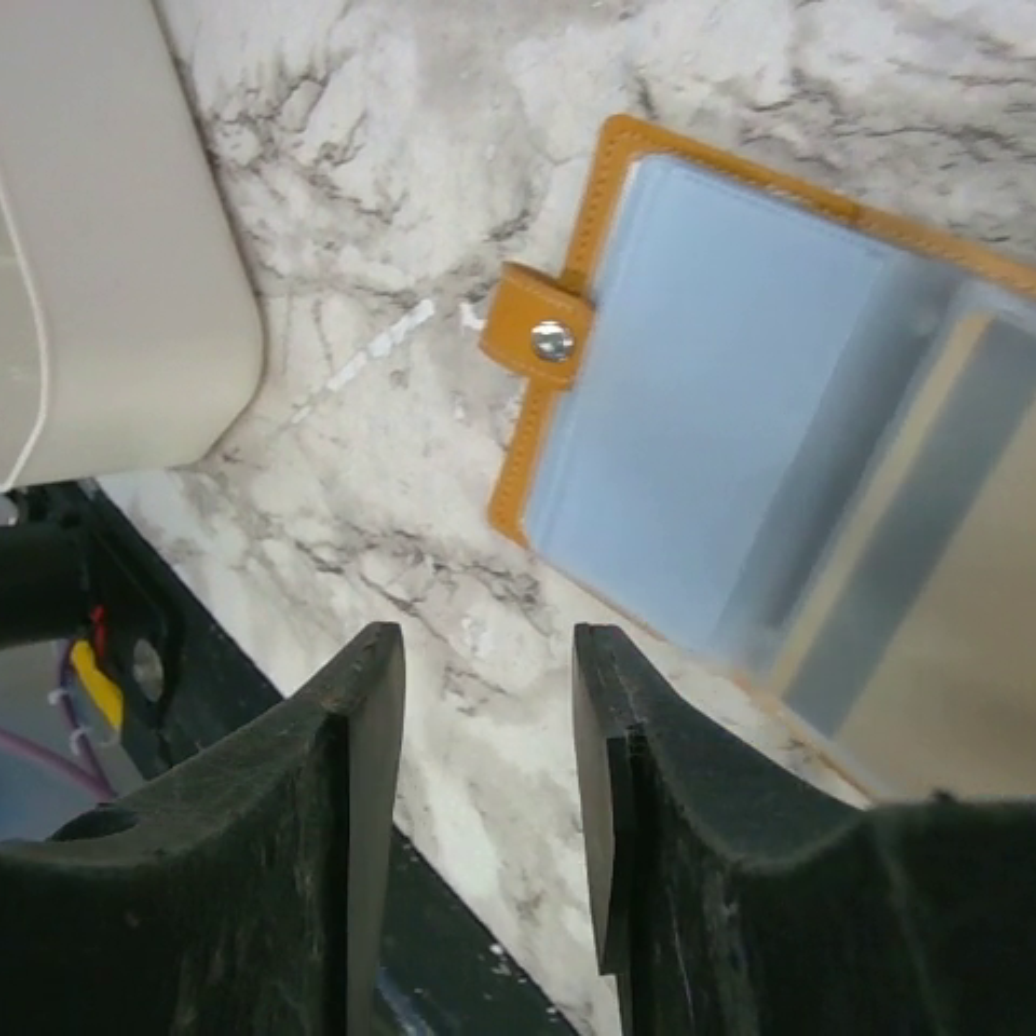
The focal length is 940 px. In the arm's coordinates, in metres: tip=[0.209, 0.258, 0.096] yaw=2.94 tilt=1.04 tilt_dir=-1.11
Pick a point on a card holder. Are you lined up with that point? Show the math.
Card holder: pixel (1032, 534)
Where the gripper would land if it went straight down: (732, 581)
Offset right in the picture: about 0.057 m
Offset up in the picture: about 0.015 m
Picture right, in the arm's axes = (cos(yaw), sin(yaw)) = (cos(2.94), sin(2.94)) = (-0.980, 0.200)
Picture up, in the arm's axes = (-sin(yaw), cos(yaw)) = (-0.200, -0.980)
Move = offset right * picture right + offset up * picture up = 0.057 * (-0.980, 0.200) + 0.015 * (-0.200, -0.980) = (-0.059, -0.003) m
Target = tip + move = (0.209, 0.258) + (-0.059, -0.003) = (0.150, 0.255) m
Distance to move = sqrt((-0.059)^2 + (-0.003)^2) = 0.059 m
Lined up (within 0.02 m)? 0.059 >= 0.02, so no
